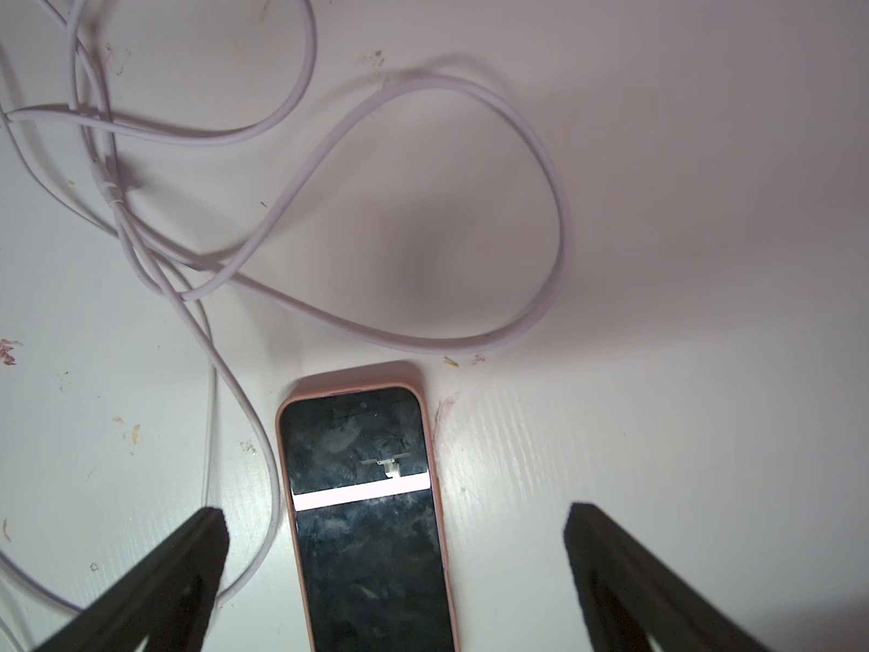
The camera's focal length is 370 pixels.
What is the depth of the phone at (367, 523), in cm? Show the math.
Actual size ≈ 7.4 cm
Edge pixels: (293, 535), (440, 512)
Size in the image = √((440 − 293)² + (535 − 512)²) = 149 px
Distance from the camera = focal length × actual size / size in the image = 370 × 7.4 / 149 = 18.4 cm
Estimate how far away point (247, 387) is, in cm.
18.9
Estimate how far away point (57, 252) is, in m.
0.189
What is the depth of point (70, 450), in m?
0.195
